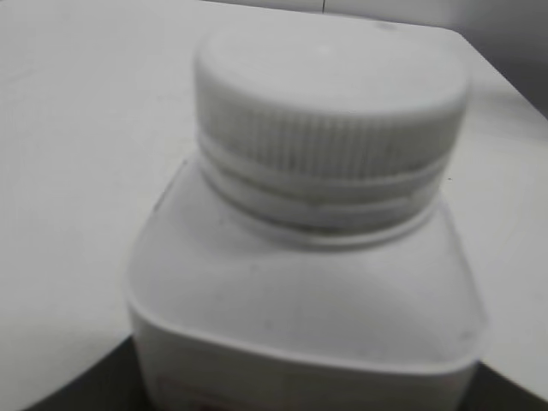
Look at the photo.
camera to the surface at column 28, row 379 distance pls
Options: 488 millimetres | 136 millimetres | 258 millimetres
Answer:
136 millimetres
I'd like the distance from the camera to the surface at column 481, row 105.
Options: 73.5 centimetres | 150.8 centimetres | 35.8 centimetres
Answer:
35.8 centimetres
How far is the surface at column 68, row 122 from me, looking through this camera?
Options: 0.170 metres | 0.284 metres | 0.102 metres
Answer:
0.284 metres
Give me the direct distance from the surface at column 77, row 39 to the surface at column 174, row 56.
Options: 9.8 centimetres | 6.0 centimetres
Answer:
9.8 centimetres
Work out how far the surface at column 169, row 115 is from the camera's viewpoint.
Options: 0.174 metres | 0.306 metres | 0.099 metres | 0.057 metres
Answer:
0.306 metres
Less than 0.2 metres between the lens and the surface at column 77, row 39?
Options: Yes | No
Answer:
No
